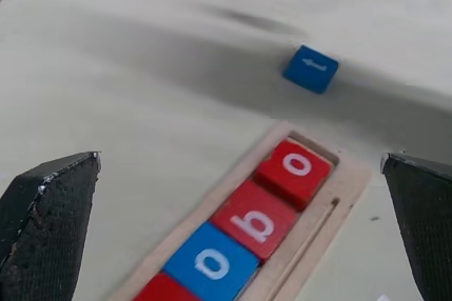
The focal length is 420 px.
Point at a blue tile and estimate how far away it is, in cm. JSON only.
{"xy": [211, 264], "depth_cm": 17.5}
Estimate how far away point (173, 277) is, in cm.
16.9
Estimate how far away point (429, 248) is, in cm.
8.1
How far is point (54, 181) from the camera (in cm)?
7.7
